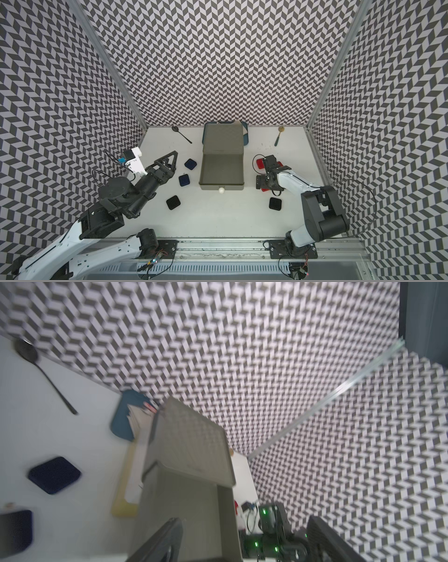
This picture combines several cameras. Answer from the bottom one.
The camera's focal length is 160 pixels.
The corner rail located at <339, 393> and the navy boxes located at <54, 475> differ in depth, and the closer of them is the navy boxes.
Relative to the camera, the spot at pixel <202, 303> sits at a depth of 46 cm.
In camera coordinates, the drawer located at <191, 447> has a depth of 37 cm.
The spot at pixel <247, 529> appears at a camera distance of 46 cm.
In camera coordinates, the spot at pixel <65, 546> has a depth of 29 cm.
